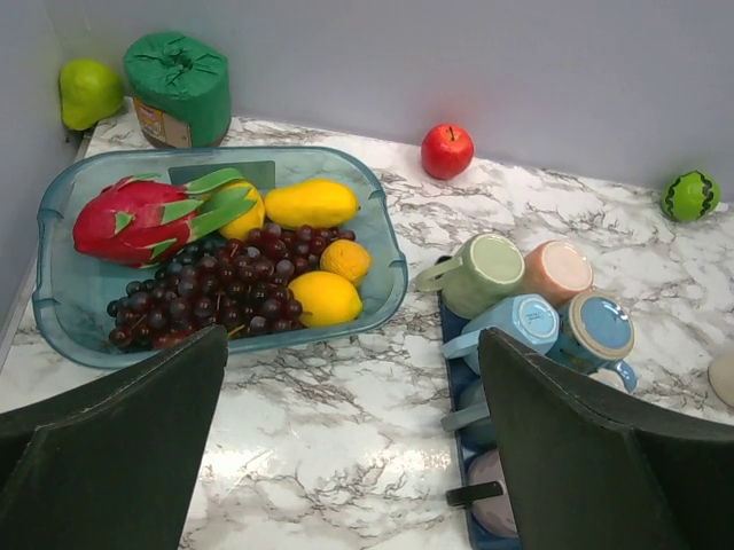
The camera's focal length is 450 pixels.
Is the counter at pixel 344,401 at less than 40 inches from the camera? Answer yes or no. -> Yes.
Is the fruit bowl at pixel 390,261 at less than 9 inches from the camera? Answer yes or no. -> No.
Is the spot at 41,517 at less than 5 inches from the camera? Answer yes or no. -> Yes.
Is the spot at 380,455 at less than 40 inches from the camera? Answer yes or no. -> Yes.
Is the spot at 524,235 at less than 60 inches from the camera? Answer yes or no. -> Yes.
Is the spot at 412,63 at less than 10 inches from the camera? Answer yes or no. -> No.
